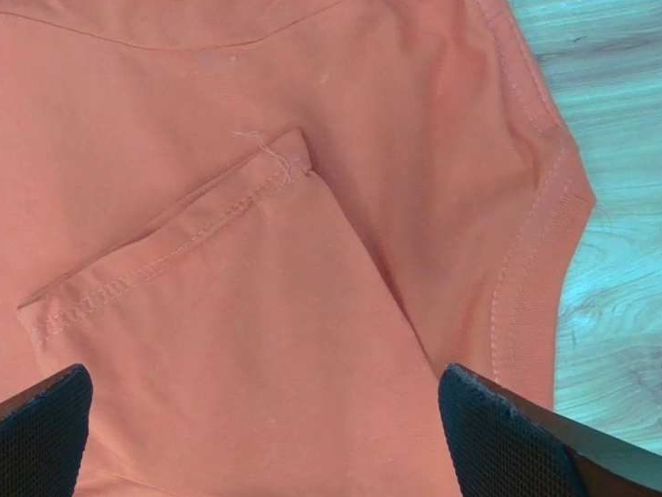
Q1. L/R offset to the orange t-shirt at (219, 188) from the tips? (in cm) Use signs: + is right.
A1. -2.2

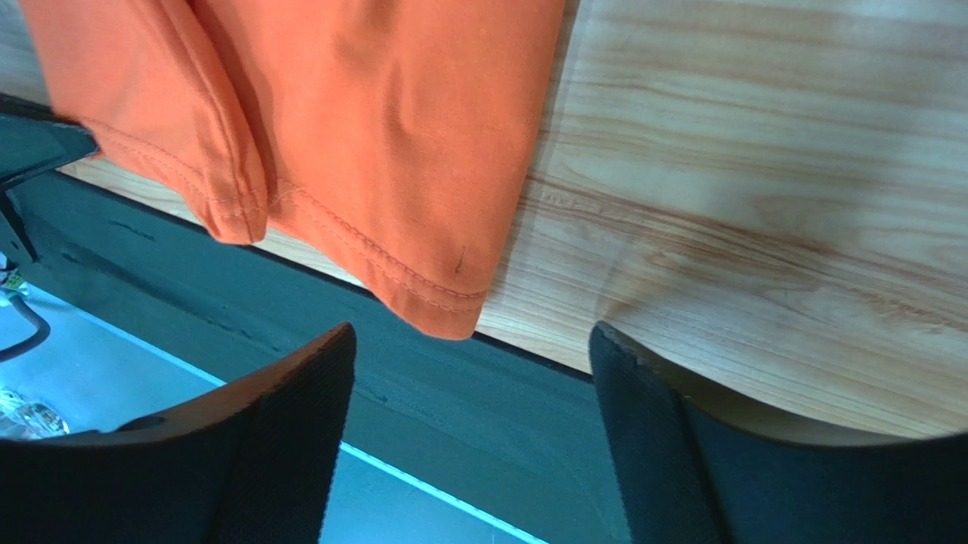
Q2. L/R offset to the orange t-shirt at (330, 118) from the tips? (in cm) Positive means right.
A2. -4.3

